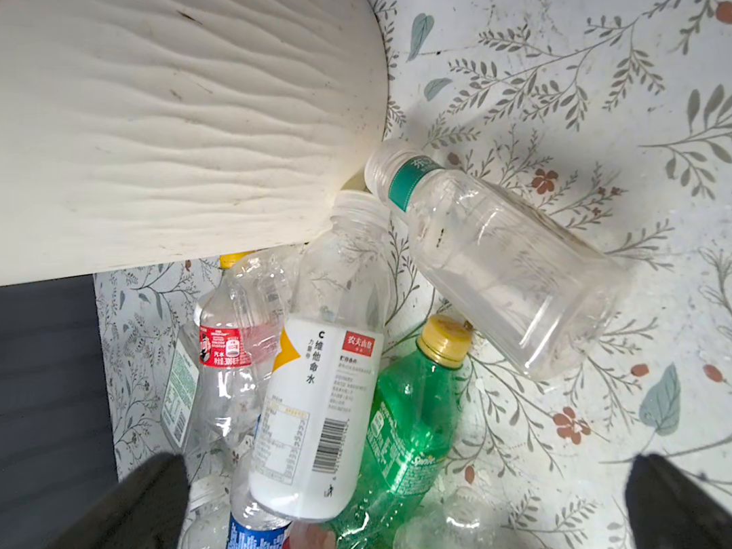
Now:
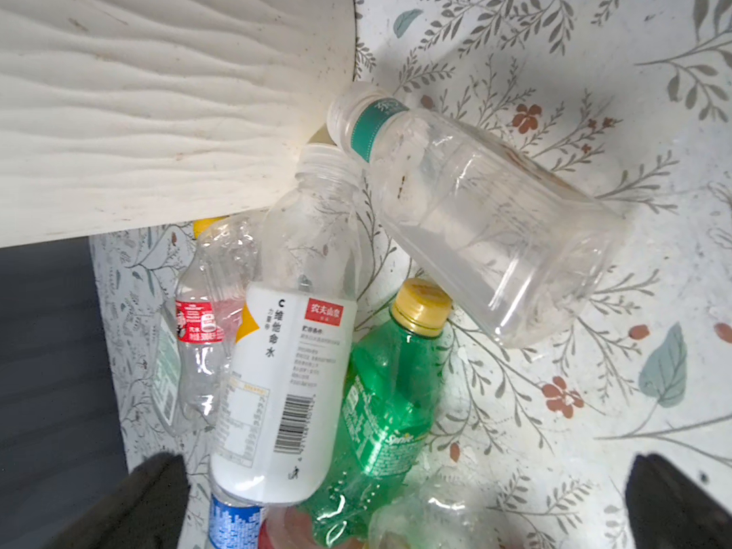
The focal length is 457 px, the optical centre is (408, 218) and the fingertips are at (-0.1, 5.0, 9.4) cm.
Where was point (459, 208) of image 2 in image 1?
[481, 253]
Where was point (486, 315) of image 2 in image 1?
[515, 351]
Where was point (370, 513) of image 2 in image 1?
[393, 529]
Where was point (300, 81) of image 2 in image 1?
[341, 136]
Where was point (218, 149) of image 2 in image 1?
[269, 195]
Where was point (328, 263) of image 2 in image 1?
[352, 296]
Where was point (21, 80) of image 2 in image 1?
[126, 140]
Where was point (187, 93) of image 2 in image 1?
[251, 148]
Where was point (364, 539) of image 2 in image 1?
out of view
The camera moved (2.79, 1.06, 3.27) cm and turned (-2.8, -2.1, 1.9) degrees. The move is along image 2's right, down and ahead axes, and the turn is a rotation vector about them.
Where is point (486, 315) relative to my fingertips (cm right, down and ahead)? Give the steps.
Same point in image 1: (515, 351)
Lens distortion: small
With the camera's turn undone = (515, 351) rotated by (2.8, 2.1, -1.9) degrees = (535, 324)
Disparity in x = 535 - 486 = 49 px
Pixels from centre = 535 - 408 = 127 px
Depth = (focal length * move right - pixels from centre * move ahead) / disparity = (457 * 2.79 - 127 * 3.27) / 49 = (1275.03 - 415.29) / 49 = 859.74 / 49 = 17.5 cm
Right of the camera ≈ 3.0 cm
Down from the camera ≈ 3.5 cm
Offset = (right, down, depth) - fingertips = (3.0, 3.5, 17.5) - (-0.1, 5.0, 9.4) = (3.1, -1.5, 8.1) cm
Between the fingers? no
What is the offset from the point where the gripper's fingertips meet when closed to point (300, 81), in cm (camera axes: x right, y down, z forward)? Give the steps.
Same point in image 1: (341, 136)
Lens distortion: small
With the camera's turn undone = (341, 136) rotated by (2.8, 2.1, -1.9) degrees = (354, 115)
Disparity in x = 354 - 300 = 54 px
Pixels from centre = 354 - 408 = -54 px
Depth = (focal length * move right - pixels from centre * move ahead) / disparity = (457 * 2.79 - (-54) * 3.27) / 54 = (1275.03 - (-176.58)) / 54 = 1451.61 / 54 = 26.9 cm
Right of the camera ≈ -6.4 cm
Down from the camera ≈ -7.6 cm
Offset = (right, down, depth) - fingertips = (-6.4, -7.6, 26.9) - (-0.1, 5.0, 9.4) = (-6.3, -12.6, 17.5) cm
Between the fingers? no
